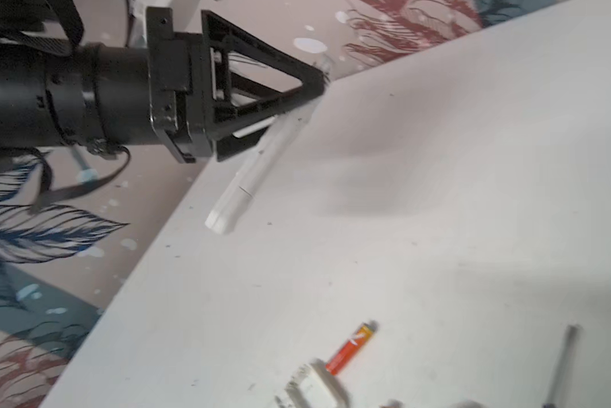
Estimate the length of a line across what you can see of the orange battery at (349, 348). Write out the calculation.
Real size ≈ 4.4 cm
Edge pixels: (329, 372), (370, 326)
Size in pixels = sqrt((370 - 329)^2 + (372 - 326)^2) = 62 px
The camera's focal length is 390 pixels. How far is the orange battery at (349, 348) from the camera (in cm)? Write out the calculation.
Depth = focal length * real size / size in pixels = 390 * 4.4 / 62 = 27.7 cm
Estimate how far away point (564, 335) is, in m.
0.21
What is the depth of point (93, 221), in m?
0.68
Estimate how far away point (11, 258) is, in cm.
60.3
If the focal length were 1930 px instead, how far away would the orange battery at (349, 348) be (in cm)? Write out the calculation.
Depth = focal length * real size / size in pixels = 1930 * 4.4 / 62 = 137.0 cm
